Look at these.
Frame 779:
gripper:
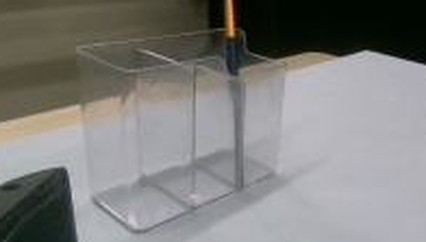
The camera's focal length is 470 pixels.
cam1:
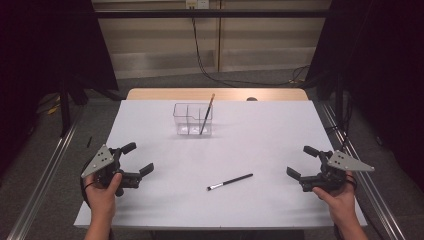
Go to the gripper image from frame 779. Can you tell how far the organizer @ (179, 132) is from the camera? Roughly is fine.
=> Approximately 28 centimetres
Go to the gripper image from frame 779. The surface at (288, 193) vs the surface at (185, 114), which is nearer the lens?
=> The surface at (185, 114)
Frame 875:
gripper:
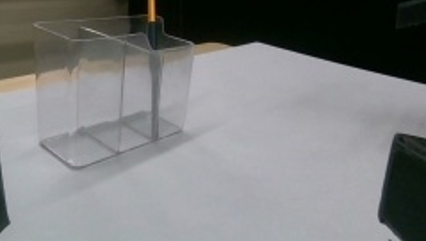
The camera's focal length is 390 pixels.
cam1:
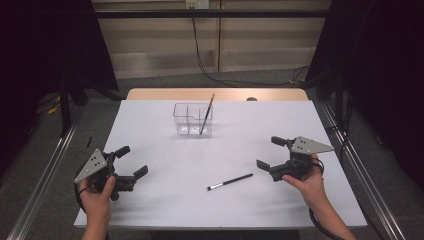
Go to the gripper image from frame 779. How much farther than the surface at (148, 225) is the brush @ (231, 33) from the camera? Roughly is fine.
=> Approximately 6 centimetres
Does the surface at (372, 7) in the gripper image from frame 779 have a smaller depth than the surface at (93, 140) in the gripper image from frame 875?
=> No
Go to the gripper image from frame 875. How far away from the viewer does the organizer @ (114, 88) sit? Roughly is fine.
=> Approximately 28 centimetres
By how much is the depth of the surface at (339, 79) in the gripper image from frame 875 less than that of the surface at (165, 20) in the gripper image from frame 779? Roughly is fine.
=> 123 centimetres
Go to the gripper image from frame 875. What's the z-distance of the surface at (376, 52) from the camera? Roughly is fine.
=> Approximately 131 centimetres
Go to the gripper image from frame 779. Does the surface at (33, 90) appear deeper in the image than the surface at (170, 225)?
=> Yes
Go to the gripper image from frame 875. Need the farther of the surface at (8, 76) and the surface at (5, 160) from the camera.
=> The surface at (8, 76)
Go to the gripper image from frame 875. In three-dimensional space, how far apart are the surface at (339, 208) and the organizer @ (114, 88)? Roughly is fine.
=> Approximately 19 centimetres
